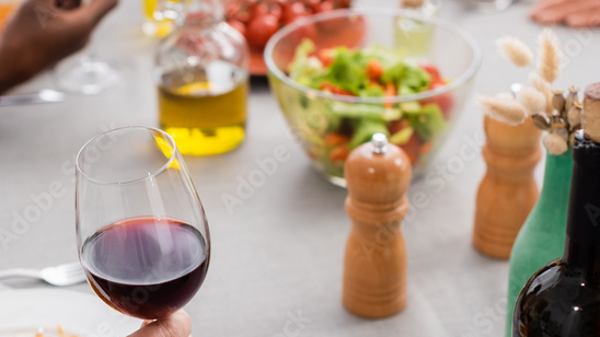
[INFO] farther one between point (233,274) and the green bottle at (539,233): point (233,274)
[INFO] spatial distance the glass salad bowl at (371,82) to the green bottle at (539,233): 0.33 m
[INFO] the glass salad bowl at (371,82) z distance from camera: 1.48 m
[INFO] measured depth of point (456,281): 1.35 m
[INFO] point (128,198) depth estimate: 1.05 m
[INFO] point (218,186) observed depth: 1.52 m
